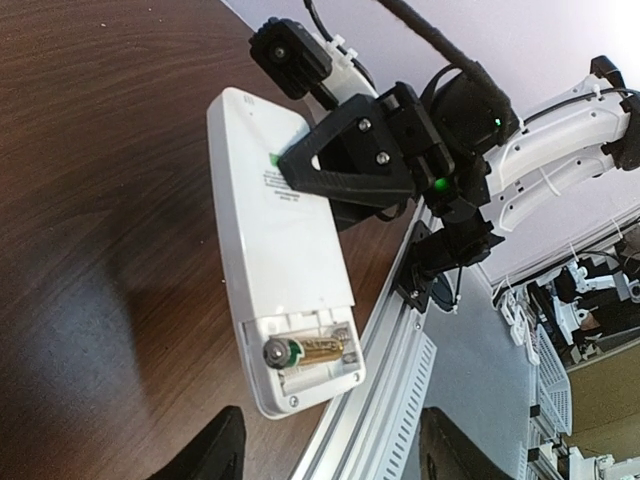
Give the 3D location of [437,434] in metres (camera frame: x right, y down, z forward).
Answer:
(0.029, 0.048, 0.076)

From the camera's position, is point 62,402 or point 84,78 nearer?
point 62,402

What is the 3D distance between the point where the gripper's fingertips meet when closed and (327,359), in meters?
0.035

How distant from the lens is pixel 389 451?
1.054 ft

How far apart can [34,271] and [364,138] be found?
0.249 m

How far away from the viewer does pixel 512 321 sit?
696 millimetres

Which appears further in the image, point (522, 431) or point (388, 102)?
point (522, 431)

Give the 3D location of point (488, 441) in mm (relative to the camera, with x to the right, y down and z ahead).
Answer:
(264, 316, 453)

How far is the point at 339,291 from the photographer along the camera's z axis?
142mm

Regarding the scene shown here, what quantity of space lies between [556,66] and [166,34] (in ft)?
2.191

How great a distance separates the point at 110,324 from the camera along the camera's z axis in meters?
0.210

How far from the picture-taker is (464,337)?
0.541 m

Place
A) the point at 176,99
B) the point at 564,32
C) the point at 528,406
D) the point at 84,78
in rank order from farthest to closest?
1. the point at 528,406
2. the point at 564,32
3. the point at 176,99
4. the point at 84,78

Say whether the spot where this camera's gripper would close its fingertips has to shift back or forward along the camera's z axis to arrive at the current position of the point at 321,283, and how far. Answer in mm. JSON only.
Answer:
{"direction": "forward", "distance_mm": 42}

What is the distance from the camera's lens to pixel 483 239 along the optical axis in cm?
43.6

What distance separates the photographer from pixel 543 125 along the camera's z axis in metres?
0.273

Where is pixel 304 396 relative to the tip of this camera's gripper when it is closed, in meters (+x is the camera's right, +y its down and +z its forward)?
(-0.010, -0.001, 0.019)

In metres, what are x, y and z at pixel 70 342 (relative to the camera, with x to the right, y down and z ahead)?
(-0.182, 0.065, 0.183)

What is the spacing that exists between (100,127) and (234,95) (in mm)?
238

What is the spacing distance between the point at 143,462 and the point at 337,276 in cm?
19.3

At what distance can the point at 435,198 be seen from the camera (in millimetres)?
291

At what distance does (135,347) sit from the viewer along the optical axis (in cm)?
21.6

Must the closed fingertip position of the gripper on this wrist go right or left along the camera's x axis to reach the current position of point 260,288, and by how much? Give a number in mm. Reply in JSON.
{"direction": "left", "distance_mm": 24}

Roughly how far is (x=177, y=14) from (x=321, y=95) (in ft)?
1.515

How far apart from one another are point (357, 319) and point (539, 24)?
1.978 ft

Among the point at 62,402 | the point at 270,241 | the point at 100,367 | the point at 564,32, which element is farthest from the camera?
the point at 564,32

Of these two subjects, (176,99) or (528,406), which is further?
(528,406)
